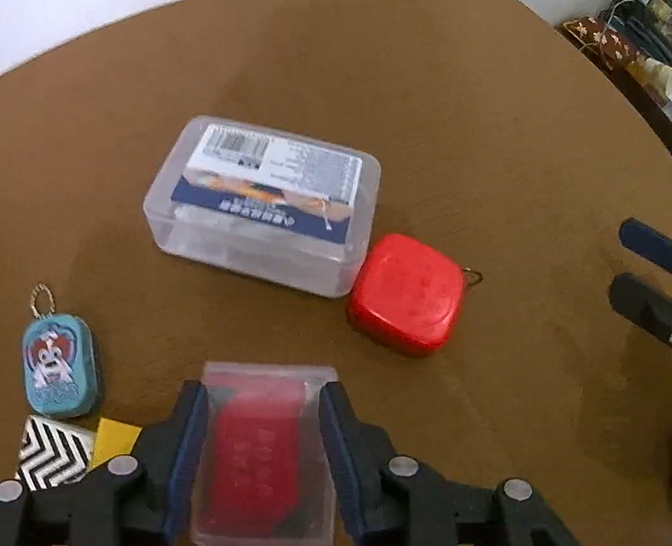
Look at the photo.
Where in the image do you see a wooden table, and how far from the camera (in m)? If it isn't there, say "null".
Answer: (491, 165), 0.232m
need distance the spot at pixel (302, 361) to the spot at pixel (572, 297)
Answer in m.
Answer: 0.163
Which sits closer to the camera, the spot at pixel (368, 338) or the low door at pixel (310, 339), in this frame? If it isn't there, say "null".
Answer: null
